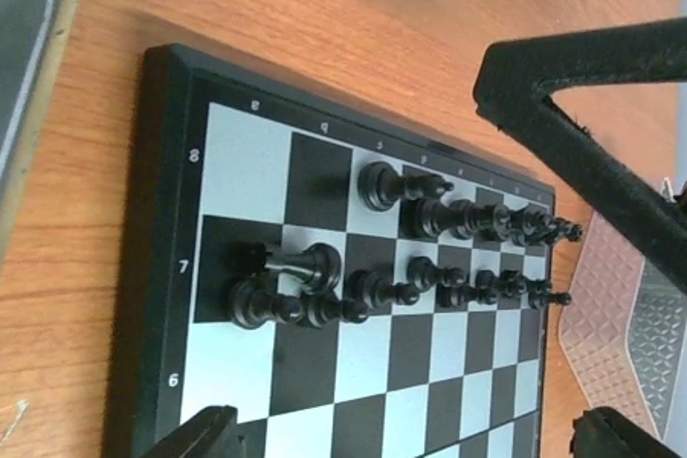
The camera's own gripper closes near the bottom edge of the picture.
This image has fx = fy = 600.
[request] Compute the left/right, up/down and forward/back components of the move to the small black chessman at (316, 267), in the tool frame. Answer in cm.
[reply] Left by 3.1 centimeters / down by 2.5 centimeters / forward by 10.4 centimeters.
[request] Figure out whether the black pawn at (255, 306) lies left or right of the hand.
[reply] Left.
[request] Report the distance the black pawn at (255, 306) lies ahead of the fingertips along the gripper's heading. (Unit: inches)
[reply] Approx. 3.2 inches.
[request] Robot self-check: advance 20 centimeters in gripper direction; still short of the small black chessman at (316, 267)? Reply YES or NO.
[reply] NO.
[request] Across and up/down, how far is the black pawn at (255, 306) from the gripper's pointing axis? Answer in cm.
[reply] Left by 4.6 centimeters / down by 2.5 centimeters.
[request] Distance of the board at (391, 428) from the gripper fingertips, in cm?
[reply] Approx. 16.0 centimeters.
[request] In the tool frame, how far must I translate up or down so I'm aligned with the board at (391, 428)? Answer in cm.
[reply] Down by 10.8 centimeters.
